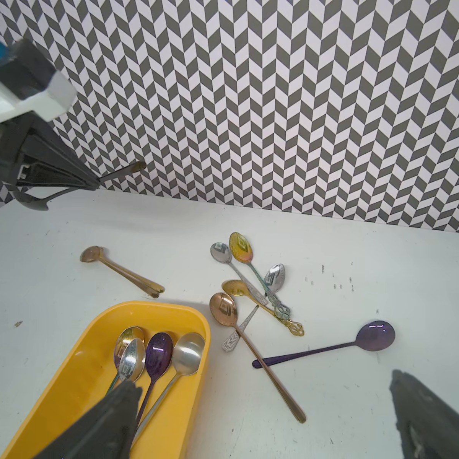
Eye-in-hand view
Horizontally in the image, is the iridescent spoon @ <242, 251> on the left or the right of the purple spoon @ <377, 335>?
left

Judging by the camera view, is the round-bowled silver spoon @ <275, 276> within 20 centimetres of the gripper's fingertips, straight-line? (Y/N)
N

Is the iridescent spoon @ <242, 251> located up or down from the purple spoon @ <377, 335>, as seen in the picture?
up

